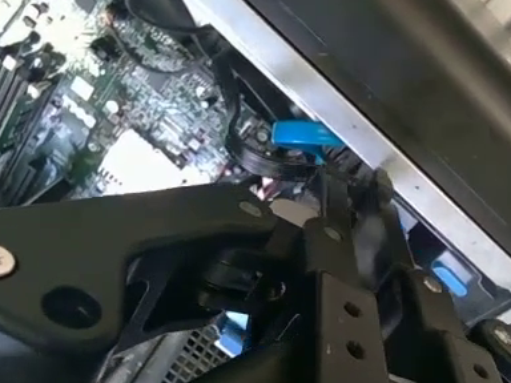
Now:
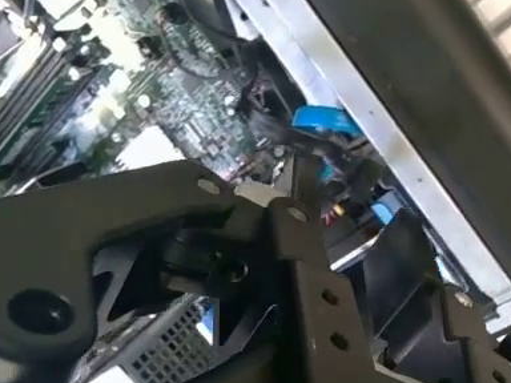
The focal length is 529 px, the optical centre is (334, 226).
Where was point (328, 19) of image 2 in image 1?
[289, 35]
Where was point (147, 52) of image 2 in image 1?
[103, 56]
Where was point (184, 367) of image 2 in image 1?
hidden
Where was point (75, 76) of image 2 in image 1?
[34, 93]
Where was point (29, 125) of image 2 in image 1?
[2, 150]
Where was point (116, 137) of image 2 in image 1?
[93, 146]
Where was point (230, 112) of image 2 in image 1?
[204, 104]
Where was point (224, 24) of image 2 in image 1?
[178, 11]
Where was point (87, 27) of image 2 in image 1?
[34, 35]
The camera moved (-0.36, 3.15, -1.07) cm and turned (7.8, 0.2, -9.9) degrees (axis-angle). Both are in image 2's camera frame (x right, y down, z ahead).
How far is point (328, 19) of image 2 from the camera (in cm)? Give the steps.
Match in image 1: (289, 35)
Lens distortion: small
Corrected for the turn = (289, 35) rotated by (-7.8, -0.2, 9.9) degrees = (315, 108)
Disparity in y = 108 - 19 = 89 px
Pixels from centre = 108 - 226 = -118 px
Depth = (focal length * move down - pixels from centre * move ahead) / disparity = (529 * 3.15 - (-118) * (-1.07)) / 89 = (1666.35 - 126.26) / 89 = 1540.09 / 89 = 17.3 cm
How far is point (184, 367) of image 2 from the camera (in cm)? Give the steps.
Match in image 1: hidden, so can't triangulate
Depth by eye ~ 30.0 cm
